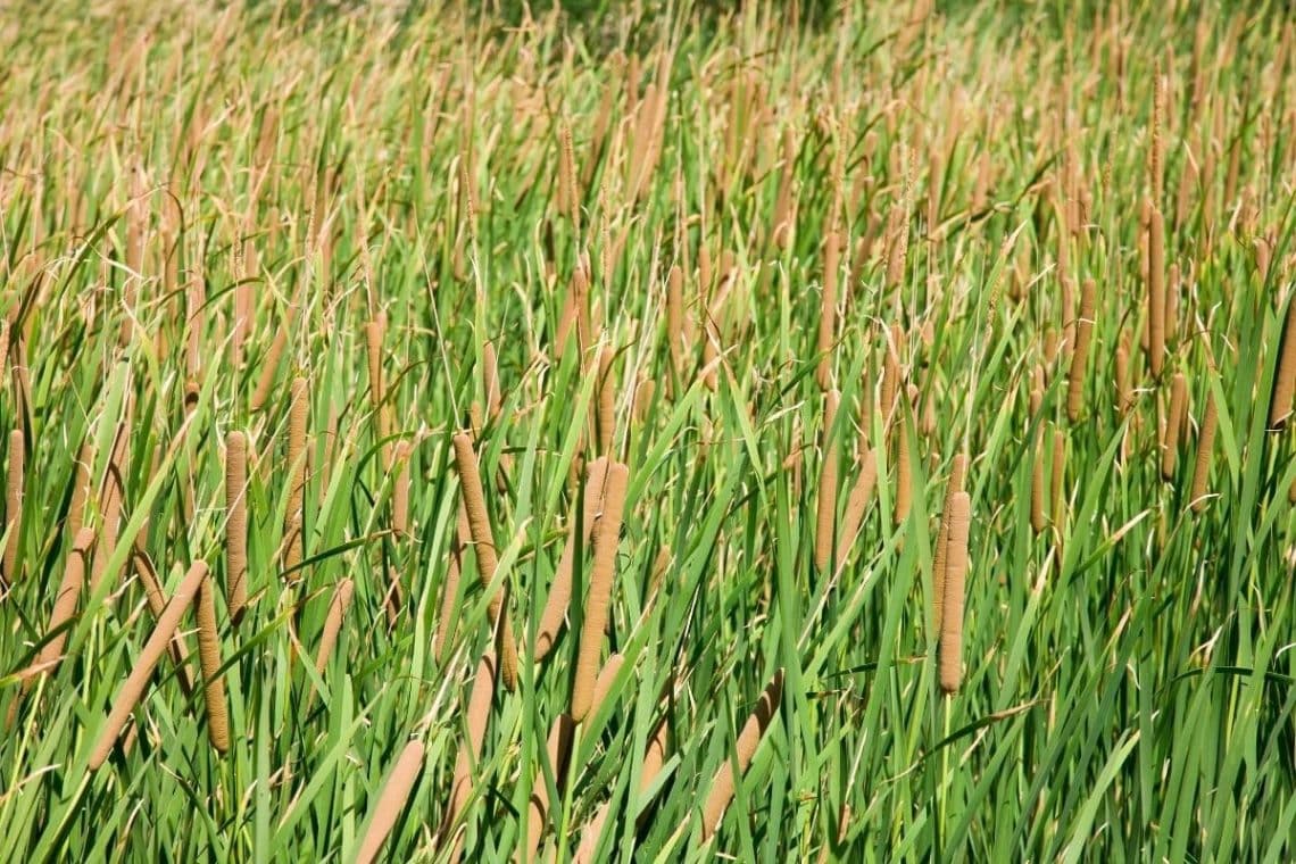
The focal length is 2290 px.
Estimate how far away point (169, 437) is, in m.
2.072
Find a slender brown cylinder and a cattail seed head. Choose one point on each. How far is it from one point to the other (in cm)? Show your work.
Slender brown cylinder: at (599, 590), depth ≈ 147.4 cm
Cattail seed head: at (484, 555), depth ≈ 162.0 cm
Gap in the image plane ≈ 8.5 cm
Depth gap = 162.0 - 147.4 = 14.6 cm
Straight-line distance = √(gap in the image plane² + depth gap²) = √(8.5² + 14.6²) = 16.9 cm
